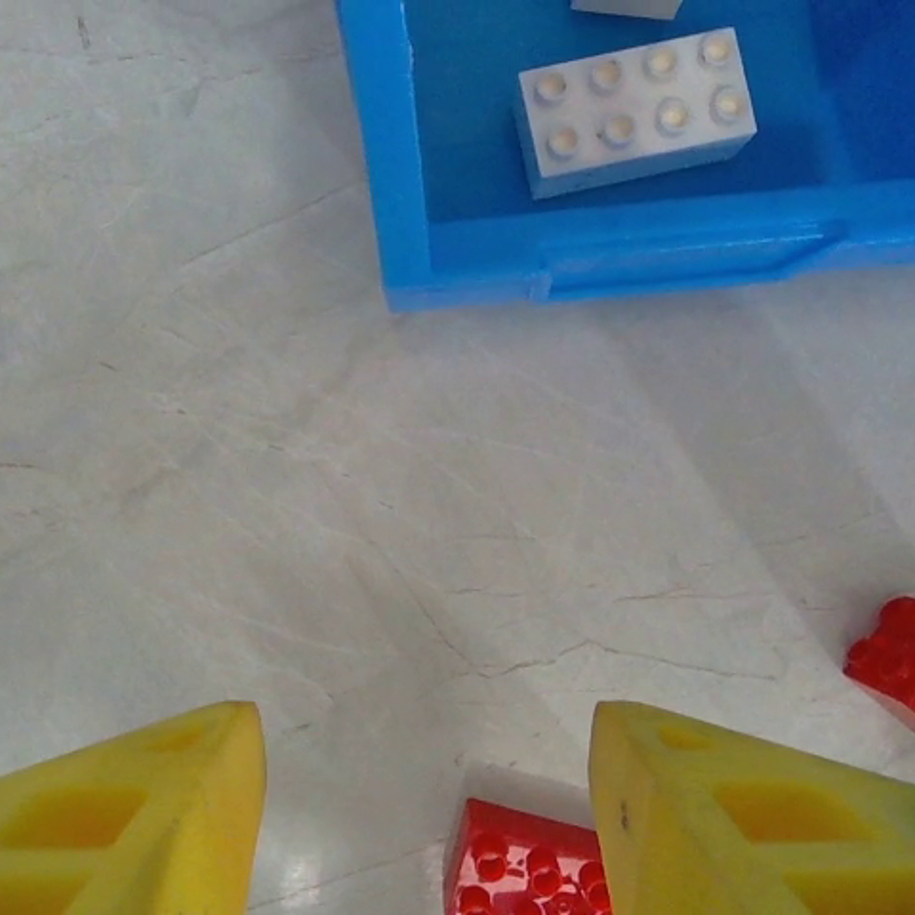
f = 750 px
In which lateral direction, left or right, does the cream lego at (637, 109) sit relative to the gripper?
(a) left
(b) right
(b)
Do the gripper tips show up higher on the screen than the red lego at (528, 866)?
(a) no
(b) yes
(b)
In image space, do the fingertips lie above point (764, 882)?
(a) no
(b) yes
(b)
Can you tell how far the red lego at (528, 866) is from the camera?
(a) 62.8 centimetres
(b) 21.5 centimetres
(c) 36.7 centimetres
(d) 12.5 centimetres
(b)
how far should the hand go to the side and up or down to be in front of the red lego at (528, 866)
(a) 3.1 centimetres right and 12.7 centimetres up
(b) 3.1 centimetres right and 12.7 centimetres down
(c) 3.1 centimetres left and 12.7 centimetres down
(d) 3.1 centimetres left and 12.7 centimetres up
(b)
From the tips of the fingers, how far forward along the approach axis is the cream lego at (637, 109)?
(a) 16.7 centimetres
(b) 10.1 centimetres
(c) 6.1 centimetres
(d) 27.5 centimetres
(a)
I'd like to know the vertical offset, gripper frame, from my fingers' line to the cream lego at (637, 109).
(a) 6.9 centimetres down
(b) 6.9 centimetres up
(b)
